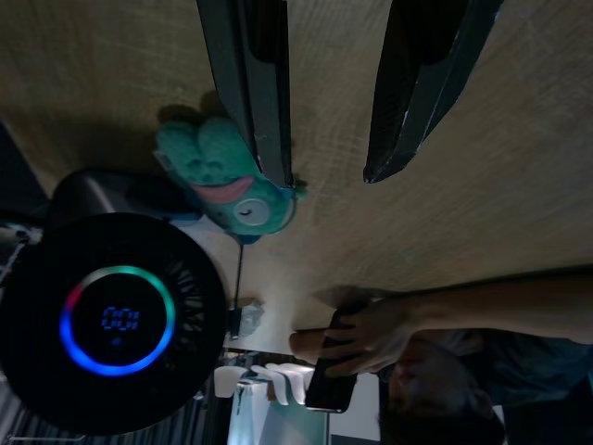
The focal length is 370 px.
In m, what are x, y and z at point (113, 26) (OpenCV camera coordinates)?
(-0.088, -0.098, 0.177)

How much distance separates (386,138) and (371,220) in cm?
25.3

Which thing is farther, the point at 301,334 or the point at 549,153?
the point at 301,334

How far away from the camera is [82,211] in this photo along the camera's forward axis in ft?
0.860

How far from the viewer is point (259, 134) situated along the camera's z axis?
0.080 meters

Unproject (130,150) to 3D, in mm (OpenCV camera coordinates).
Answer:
(-116, -55, 259)

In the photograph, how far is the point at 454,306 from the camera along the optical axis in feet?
1.554

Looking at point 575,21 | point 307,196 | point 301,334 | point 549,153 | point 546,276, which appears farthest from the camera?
point 301,334

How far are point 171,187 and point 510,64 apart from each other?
0.755 feet

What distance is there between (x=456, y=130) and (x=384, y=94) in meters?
0.159

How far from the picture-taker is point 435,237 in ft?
1.182

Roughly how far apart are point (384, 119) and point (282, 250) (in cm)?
32.5

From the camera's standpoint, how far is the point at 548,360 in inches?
21.38

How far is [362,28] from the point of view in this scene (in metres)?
0.170

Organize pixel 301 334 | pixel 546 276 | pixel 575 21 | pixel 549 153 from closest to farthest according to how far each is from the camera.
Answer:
pixel 575 21 → pixel 549 153 → pixel 546 276 → pixel 301 334

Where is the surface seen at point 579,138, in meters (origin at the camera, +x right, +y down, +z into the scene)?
(0.174, -0.056, 0.225)

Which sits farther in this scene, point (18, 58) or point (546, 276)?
point (546, 276)

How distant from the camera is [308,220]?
1.124ft

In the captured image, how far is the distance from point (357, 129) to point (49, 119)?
7.67 inches

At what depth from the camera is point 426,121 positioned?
75 mm

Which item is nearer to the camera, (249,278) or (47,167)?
(47,167)

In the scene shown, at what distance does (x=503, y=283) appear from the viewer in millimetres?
447

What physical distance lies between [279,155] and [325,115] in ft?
0.481
